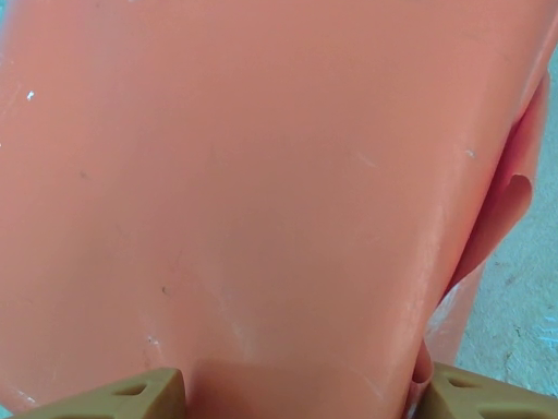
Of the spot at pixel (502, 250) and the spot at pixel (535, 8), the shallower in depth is the spot at pixel (535, 8).
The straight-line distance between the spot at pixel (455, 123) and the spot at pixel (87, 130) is 3.6 in.
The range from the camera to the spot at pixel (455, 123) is 3.0 in.
